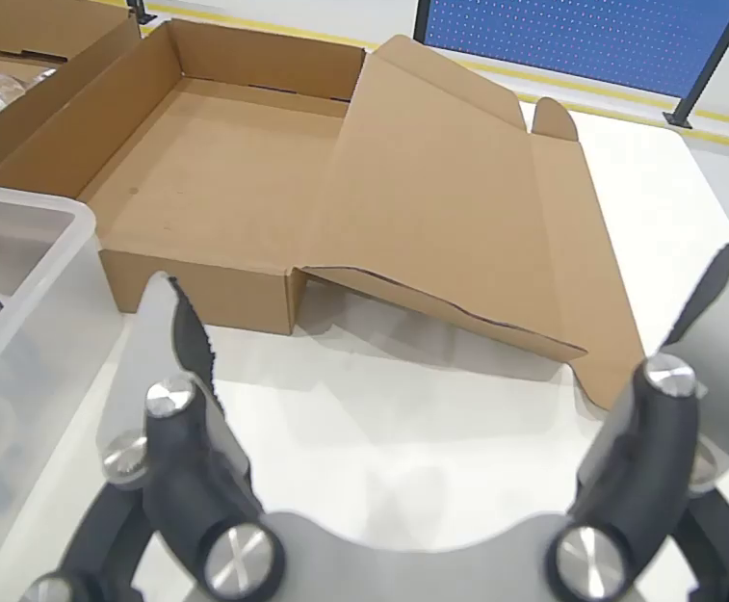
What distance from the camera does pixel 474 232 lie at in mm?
358

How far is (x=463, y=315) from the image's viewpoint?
10.60 inches

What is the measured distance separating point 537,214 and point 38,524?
410 millimetres

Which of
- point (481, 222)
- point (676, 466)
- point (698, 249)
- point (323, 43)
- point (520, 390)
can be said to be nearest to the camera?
point (676, 466)

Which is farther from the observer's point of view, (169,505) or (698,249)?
(698,249)

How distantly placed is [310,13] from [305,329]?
8.161 feet

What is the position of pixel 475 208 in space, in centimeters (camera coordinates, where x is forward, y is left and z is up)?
(37.8, -9.4, 7.8)

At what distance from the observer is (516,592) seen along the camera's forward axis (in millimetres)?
55

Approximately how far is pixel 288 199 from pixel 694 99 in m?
2.721

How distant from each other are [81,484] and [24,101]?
0.306 m

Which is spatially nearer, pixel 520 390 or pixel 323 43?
pixel 520 390

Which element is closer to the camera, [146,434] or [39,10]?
[146,434]

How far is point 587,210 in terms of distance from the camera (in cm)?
43.1

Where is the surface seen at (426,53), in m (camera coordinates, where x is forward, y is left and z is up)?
(0.489, -0.068, 0.279)

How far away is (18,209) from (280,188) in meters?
0.201

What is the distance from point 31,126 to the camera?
394 millimetres

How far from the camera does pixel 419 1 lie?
210.7cm

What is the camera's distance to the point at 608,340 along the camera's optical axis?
33.9cm

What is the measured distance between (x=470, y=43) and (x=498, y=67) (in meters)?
0.199

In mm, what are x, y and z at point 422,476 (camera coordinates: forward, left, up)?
(281, -35, -103)

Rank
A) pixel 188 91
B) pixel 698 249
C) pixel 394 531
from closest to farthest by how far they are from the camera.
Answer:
1. pixel 394 531
2. pixel 698 249
3. pixel 188 91

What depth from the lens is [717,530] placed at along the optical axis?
0.068m

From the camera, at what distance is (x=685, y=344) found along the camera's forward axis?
0.072 m
